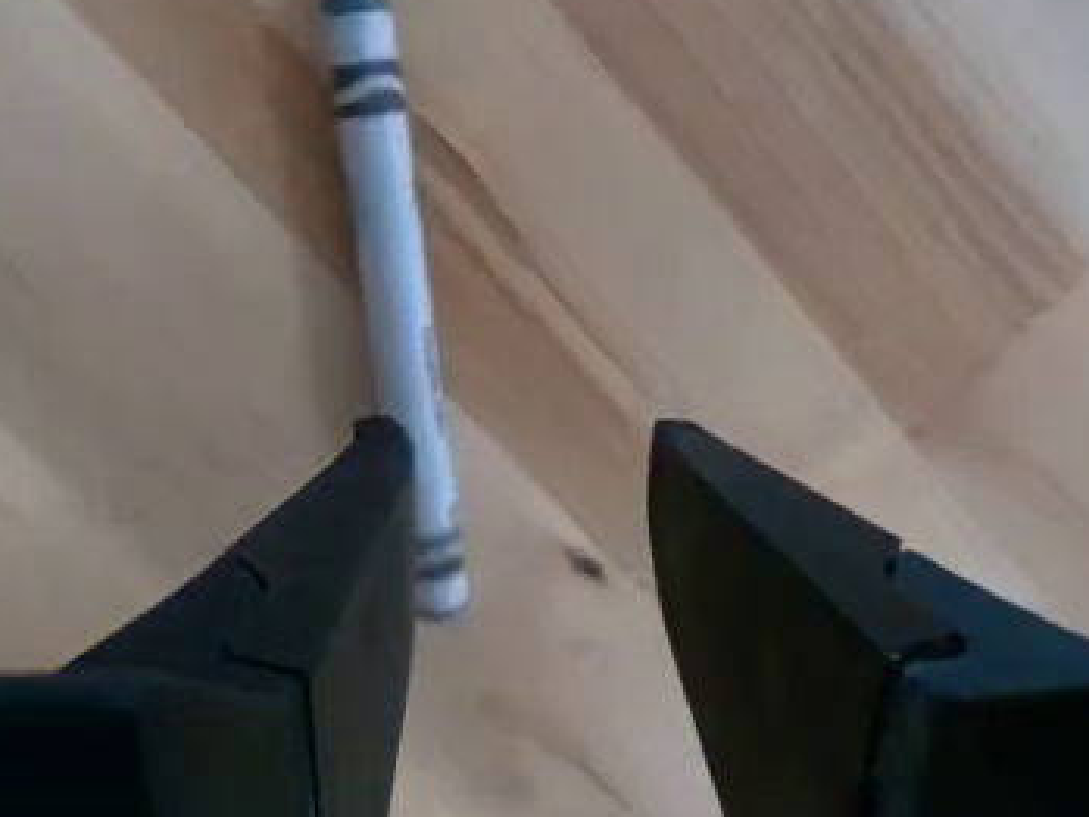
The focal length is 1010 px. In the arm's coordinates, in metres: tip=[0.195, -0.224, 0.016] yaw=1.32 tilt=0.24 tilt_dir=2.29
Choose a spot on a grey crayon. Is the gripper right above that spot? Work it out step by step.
Grey crayon: at (385, 244)
Where the gripper would land: (503, 392)
Error right in the image ≈ -0.016 m
Error up in the image ≈ 0.022 m
Image right, in the arm's axes = (cos(yaw), sin(yaw)) = (cos(1.32), sin(1.32)) = (0.248, 0.969)
Image up, in the arm's axes = (-sin(yaw), cos(yaw)) = (-0.969, 0.248)
Move = error right × image right + error up × image up = -0.016 × (0.248, 0.969) + 0.022 × (-0.969, 0.248) = (-0.025, -0.010) m
Goal = tip + move = (0.195, -0.224) + (-0.025, -0.010) = (0.170, -0.234) m
Length of the move = √((-0.025)² + (-0.010)²) = 0.027 m
Lined up (within 0.02 m)? 0.027 ≥ 0.02, so no
